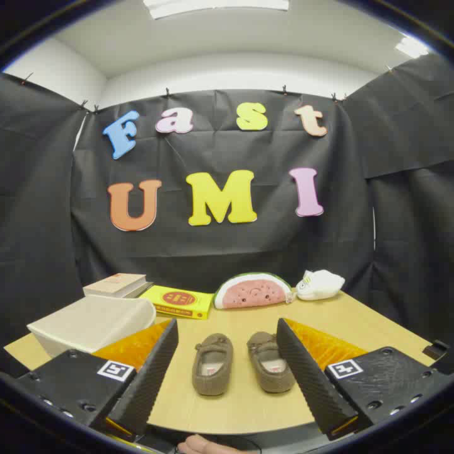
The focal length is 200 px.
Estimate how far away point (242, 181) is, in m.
1.08
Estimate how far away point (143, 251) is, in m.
1.04
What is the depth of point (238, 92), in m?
1.13
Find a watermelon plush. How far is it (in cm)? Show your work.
Pixel: (253, 289)
Endpoints: (215, 292), (290, 286)
Size in pixels = √((290 - 215)² + (292 - 286)²) = 75 px
Actual size ≈ 28.8 cm
Depth = focal length × actual size / size in pixels = 200 × 28.8 / 75 = 76.8 cm
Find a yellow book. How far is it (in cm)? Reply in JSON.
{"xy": [183, 303], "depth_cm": 68.7}
